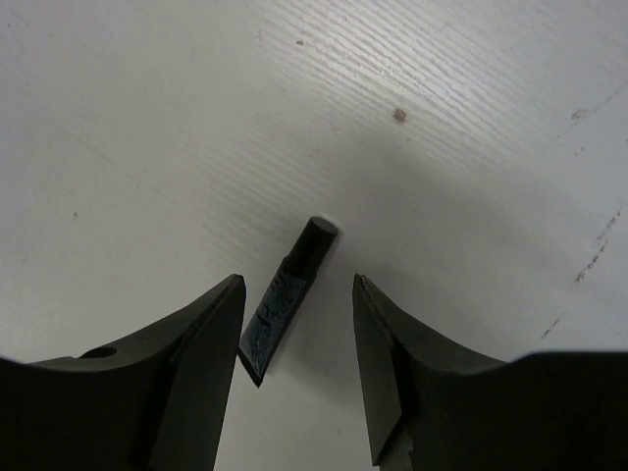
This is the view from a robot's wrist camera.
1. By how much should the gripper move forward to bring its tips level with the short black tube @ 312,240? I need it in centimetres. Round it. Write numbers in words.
Four centimetres
